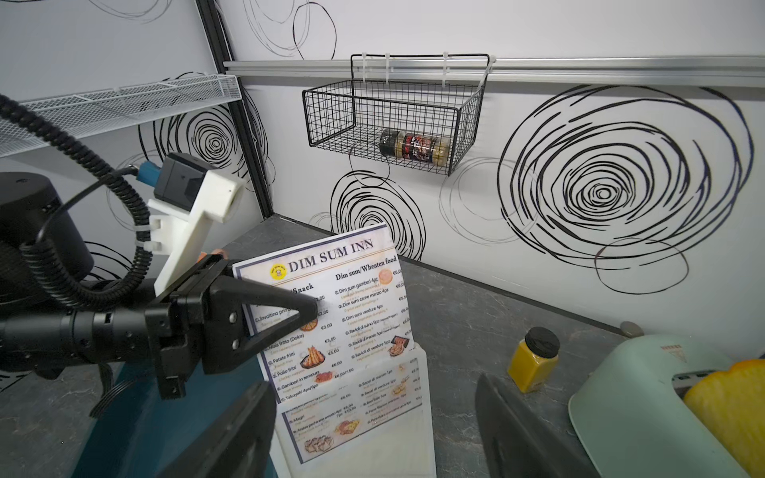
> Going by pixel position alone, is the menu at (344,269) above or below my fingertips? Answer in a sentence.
The menu at (344,269) appears above the fingertips in the photo.
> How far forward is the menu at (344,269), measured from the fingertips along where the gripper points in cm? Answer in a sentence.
I'd say 14.4 centimeters.
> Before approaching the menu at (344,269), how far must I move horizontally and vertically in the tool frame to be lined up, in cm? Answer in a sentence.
The gripper should go 3.0 centimeters to the left and 4.6 centimeters down.
